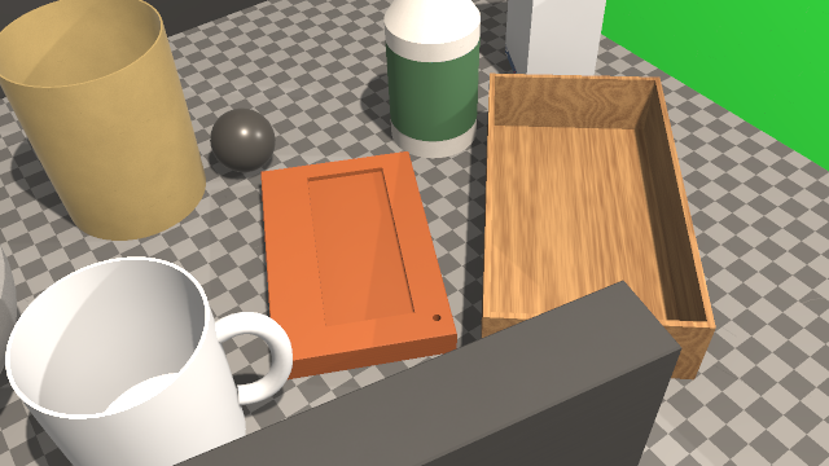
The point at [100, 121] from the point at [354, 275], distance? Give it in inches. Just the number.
6
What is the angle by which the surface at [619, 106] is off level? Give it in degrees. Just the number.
90
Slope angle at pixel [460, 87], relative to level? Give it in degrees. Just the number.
90
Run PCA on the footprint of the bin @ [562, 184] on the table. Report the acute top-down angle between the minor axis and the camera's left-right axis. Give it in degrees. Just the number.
7
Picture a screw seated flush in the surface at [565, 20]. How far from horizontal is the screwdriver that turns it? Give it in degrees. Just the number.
0
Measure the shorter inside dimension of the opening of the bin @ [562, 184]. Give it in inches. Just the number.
4
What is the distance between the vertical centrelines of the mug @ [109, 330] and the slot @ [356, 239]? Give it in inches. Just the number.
6
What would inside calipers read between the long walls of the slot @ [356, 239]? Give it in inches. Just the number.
2
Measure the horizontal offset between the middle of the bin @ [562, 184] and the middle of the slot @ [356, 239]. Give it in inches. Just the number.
5
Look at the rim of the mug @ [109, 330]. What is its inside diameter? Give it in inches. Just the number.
3
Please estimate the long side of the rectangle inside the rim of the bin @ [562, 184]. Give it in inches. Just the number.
8
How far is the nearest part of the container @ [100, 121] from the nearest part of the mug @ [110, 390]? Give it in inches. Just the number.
4
